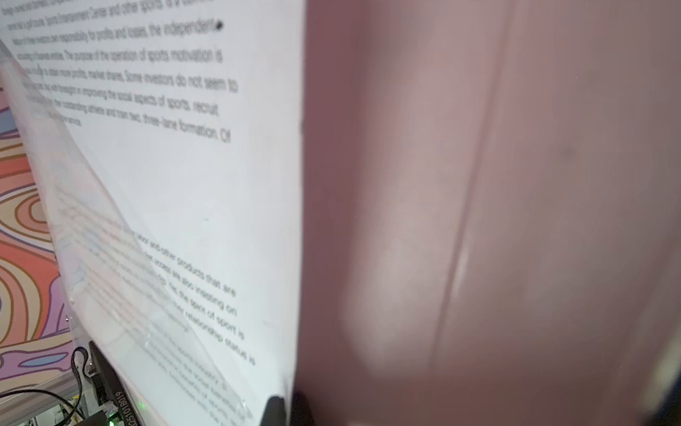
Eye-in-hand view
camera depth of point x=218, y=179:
0.079 metres
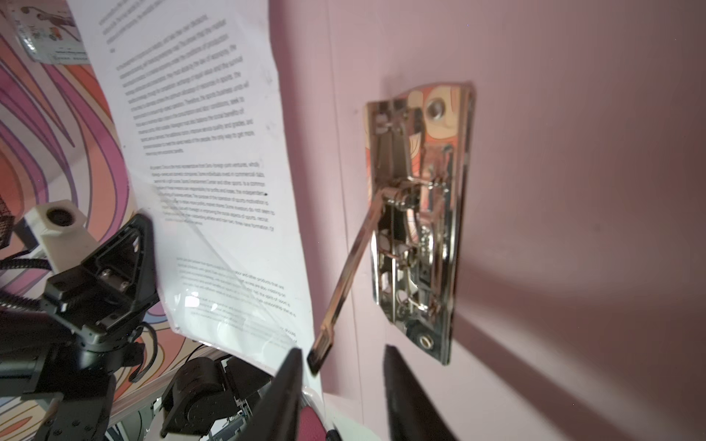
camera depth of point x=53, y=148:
0.412 metres
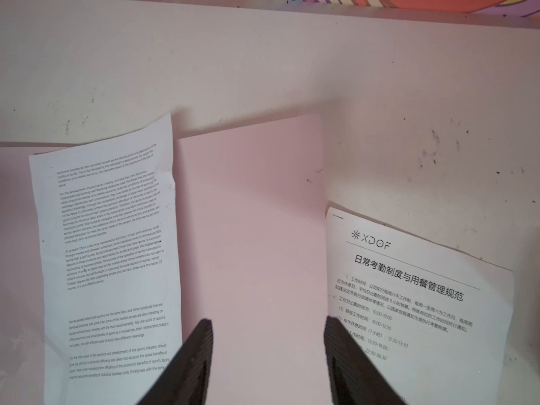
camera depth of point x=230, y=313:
0.264 metres
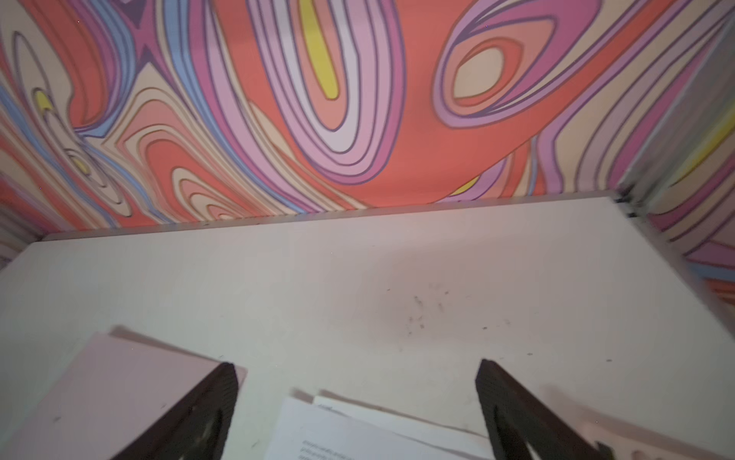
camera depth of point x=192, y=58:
0.340 metres
